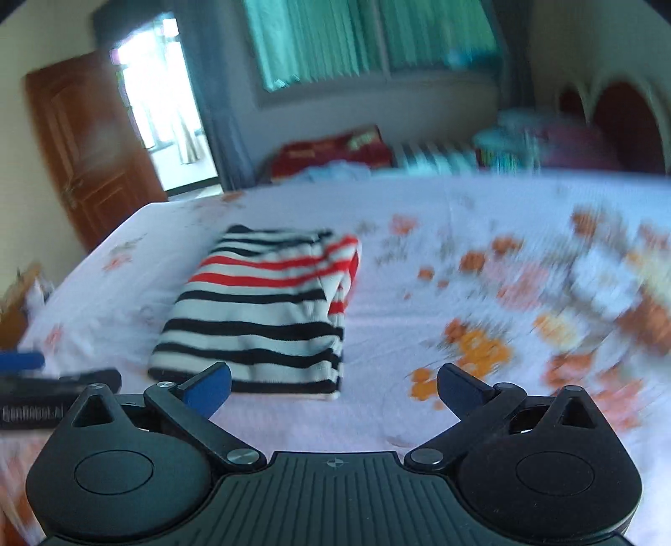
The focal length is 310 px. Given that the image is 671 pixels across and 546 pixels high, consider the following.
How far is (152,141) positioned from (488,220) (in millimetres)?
4493

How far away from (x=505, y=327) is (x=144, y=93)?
15.160ft

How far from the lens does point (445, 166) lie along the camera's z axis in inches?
56.20

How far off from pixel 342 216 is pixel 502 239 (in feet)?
0.92

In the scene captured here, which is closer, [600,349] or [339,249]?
[600,349]

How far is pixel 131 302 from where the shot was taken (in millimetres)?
456

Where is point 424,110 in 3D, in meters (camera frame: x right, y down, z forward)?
(0.558, -1.135, 1.679)

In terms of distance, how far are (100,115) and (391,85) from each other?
2174 mm

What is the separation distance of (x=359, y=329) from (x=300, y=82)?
1969 mm

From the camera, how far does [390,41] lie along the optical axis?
1532 mm

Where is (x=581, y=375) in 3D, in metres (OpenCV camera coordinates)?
(0.248, 0.086, 0.235)

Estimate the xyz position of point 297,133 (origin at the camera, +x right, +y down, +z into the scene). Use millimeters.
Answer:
(-249, -1032, 1861)

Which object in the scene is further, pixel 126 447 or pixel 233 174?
pixel 233 174

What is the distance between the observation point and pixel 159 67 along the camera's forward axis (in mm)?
2697

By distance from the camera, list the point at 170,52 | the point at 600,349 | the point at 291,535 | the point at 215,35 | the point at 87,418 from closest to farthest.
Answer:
the point at 291,535 → the point at 87,418 → the point at 600,349 → the point at 215,35 → the point at 170,52

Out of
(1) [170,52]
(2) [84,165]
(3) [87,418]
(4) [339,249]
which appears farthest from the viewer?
(1) [170,52]

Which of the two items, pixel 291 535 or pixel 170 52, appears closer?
pixel 291 535

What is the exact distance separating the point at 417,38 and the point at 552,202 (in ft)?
6.18

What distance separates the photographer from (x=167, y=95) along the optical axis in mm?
2984

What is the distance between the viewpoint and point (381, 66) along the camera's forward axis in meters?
1.61

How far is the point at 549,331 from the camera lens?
288mm

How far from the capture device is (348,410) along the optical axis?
0.27 meters

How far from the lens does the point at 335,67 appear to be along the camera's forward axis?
1.70 metres
